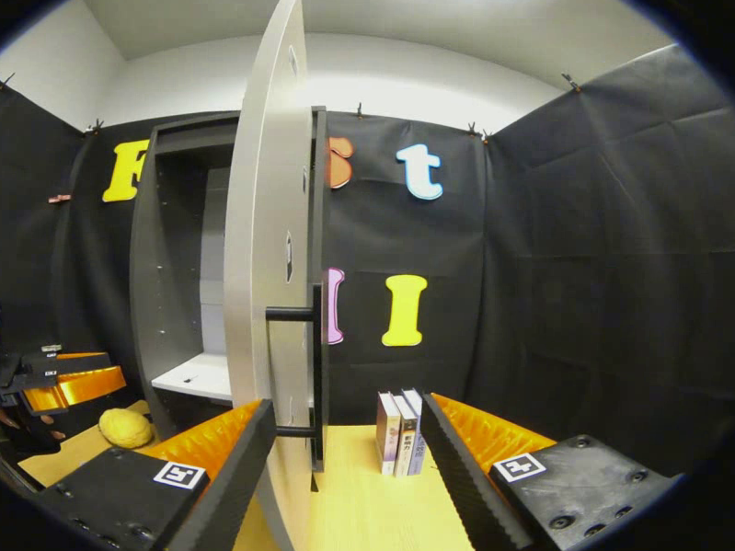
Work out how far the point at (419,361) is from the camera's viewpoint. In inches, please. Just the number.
40.6
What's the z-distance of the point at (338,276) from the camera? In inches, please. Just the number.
38.9
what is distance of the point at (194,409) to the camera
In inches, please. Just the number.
26.0
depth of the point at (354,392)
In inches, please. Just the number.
39.2
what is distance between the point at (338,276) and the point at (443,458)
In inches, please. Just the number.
35.6
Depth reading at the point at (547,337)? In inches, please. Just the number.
29.2
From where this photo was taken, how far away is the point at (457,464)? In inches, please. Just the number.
3.2
